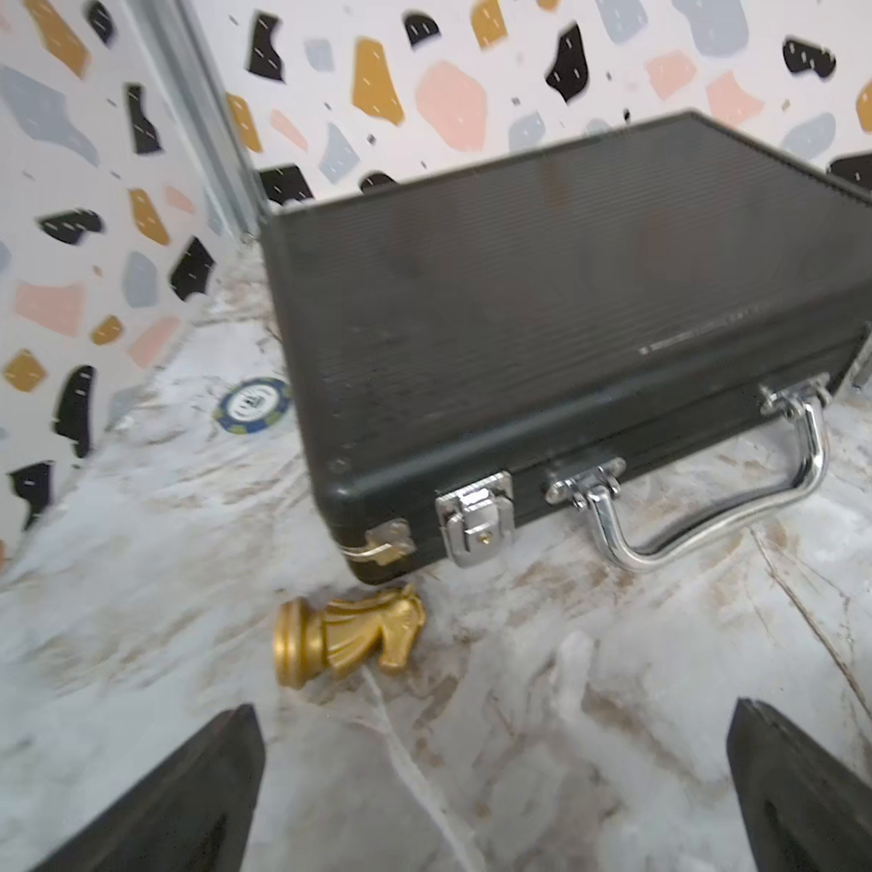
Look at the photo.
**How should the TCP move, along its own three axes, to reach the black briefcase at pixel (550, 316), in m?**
Shift 0.022m to the right, 0.045m up and 0.137m forward.

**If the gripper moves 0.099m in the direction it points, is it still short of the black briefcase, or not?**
Yes

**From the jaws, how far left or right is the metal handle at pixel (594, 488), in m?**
My estimate is 0.038m to the right.

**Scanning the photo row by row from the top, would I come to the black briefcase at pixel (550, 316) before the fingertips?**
Yes.

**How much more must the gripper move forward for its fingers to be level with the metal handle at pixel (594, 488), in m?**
0.099m.

